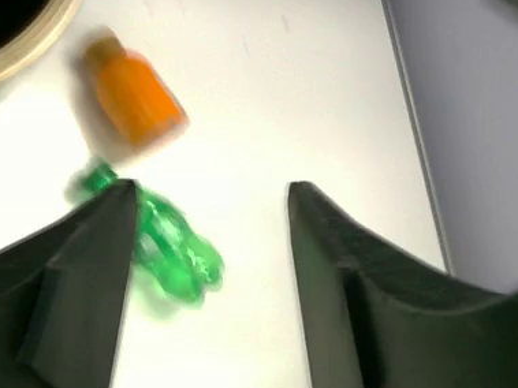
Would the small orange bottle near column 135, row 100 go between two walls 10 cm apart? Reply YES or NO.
YES

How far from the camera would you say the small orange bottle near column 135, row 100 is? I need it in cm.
Estimated at 48.8 cm.

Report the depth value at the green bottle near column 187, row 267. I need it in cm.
Roughly 48.8 cm.

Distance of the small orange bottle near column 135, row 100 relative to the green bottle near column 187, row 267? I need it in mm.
About 159 mm.

